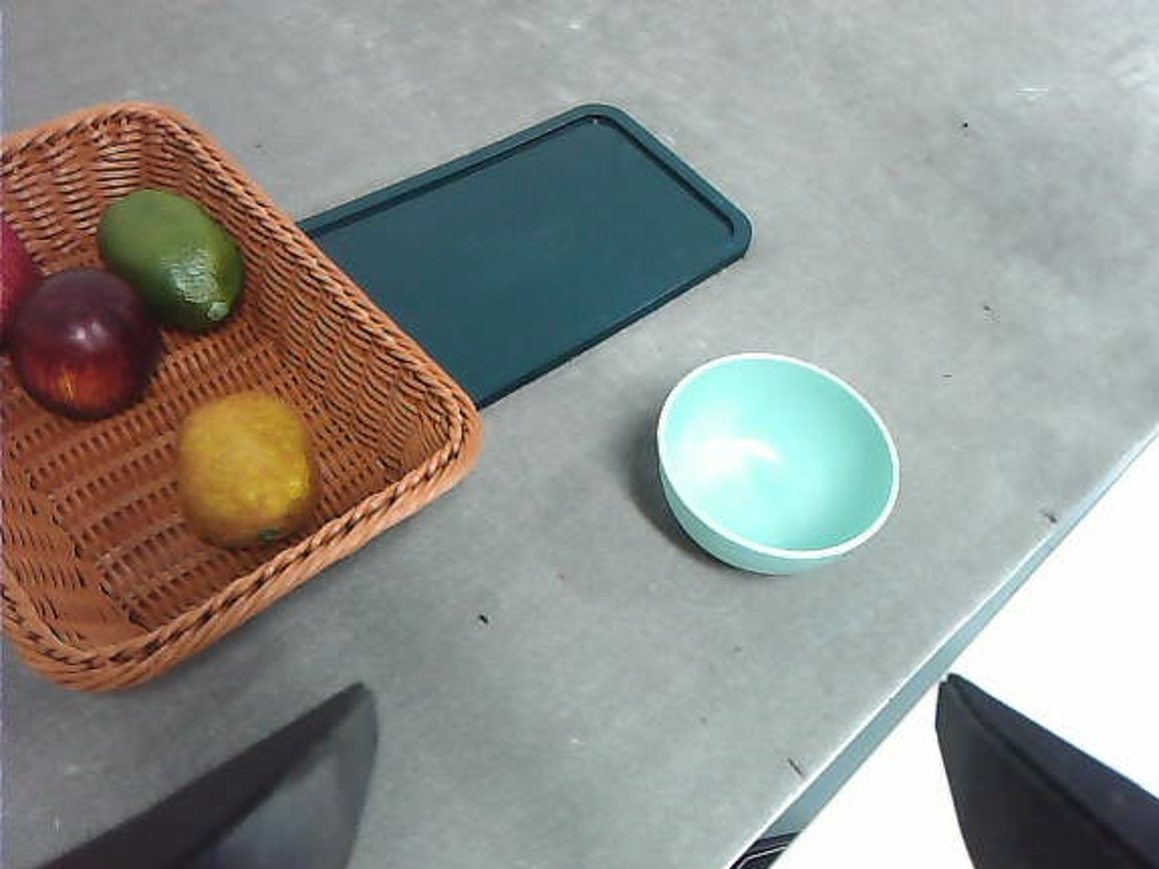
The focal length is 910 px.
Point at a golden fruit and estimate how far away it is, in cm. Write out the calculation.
Location: (172, 259)
Opposite edges: (121, 198), (229, 315)
Span in the image = √((229 - 121)² + (315 - 198)²) = 159 px
Real span ≈ 7.5 cm
Depth = focal length × real span / span in the image = 910 × 7.5 / 159 = 42.9 cm
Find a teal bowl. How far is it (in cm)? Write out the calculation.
Location: (781, 460)
Opposite edges: (662, 489), (887, 433)
Span in the image = √((887 - 662)² + (489 - 433)²) = 232 px
Real span ≈ 12.1 cm
Depth = focal length × real span / span in the image = 910 × 12.1 / 232 = 47.5 cm
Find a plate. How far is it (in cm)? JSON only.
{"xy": [529, 242], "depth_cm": 56.3}
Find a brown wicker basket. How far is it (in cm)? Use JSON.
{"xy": [385, 343], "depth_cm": 42.2}
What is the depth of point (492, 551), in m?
0.447
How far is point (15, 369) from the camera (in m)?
0.442
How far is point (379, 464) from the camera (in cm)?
45.0
